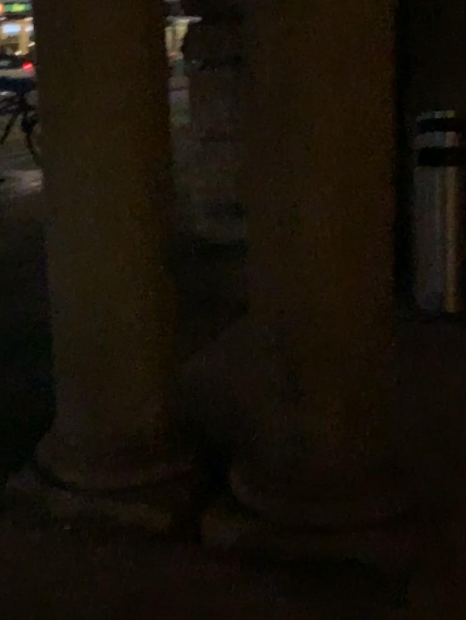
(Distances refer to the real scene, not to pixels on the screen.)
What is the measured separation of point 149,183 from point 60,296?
0.47 m

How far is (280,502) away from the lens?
300 centimetres

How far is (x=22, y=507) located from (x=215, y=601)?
776mm

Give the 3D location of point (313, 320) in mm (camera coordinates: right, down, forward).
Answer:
(220, 26, 2790)

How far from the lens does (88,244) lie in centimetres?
299

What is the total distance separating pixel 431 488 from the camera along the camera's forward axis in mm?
3295

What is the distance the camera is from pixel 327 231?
2705 mm

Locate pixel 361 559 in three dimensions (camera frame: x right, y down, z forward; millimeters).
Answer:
(341, 670, 2834)

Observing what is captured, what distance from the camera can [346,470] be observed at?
9.50ft

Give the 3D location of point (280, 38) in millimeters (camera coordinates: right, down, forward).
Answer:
(131, -728, 2658)

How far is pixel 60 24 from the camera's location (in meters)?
2.85

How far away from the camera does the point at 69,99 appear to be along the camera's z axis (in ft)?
9.53

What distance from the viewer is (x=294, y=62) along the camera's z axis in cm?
264

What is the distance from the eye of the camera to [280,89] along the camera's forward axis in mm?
2691
